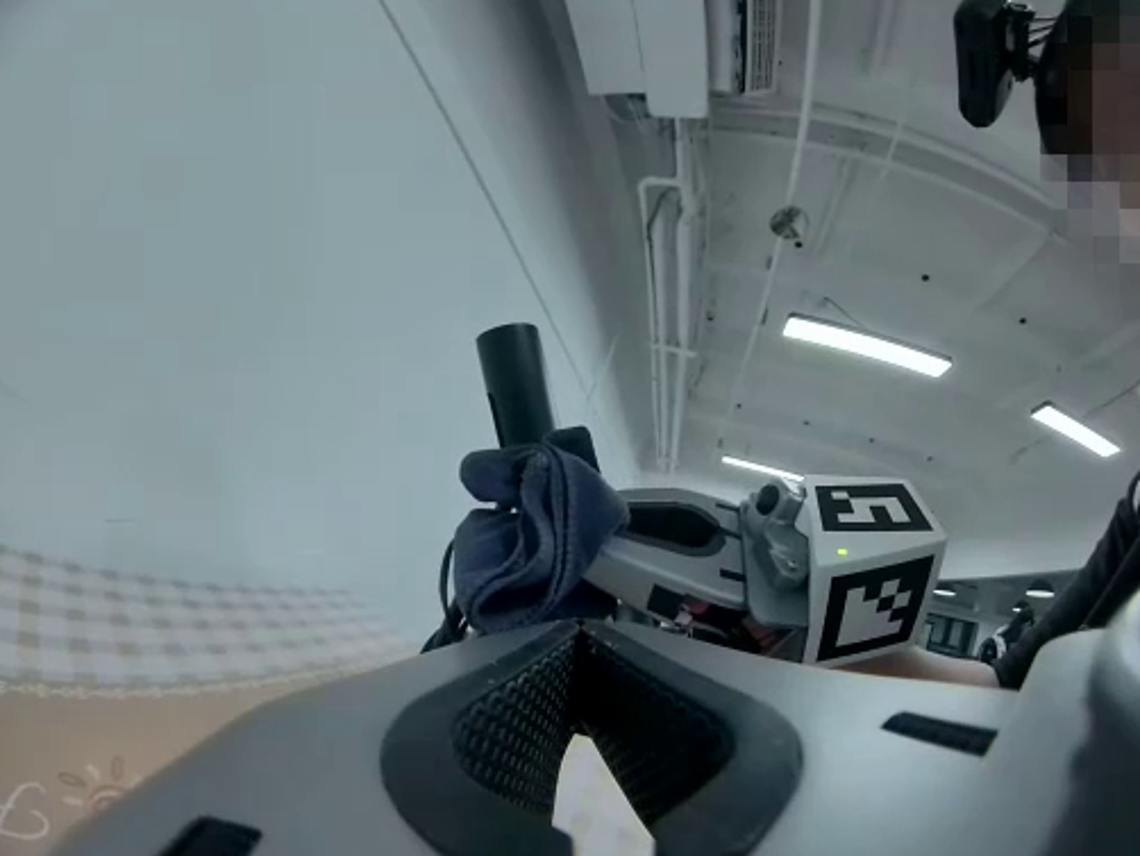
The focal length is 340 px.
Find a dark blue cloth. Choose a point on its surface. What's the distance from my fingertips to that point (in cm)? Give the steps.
Where the fingertips would meet: at (599, 607), depth ≈ 11.0 cm
Dark blue cloth: at (525, 555), depth ≈ 14.2 cm
Forward = object depth − fingertip depth = 14.2 − 11.0 = 3.2 cm
Right of the fingertips ≈ -2.9 cm
Down from the fingertips ≈ -0.8 cm
Straight-line distance = √(forward² + right² + down²) = √(3.2² + (-2.9)² + (-0.8)²) = 4.4 cm
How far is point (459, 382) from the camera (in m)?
1.268
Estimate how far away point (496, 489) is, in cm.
17.4
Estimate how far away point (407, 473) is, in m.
1.111
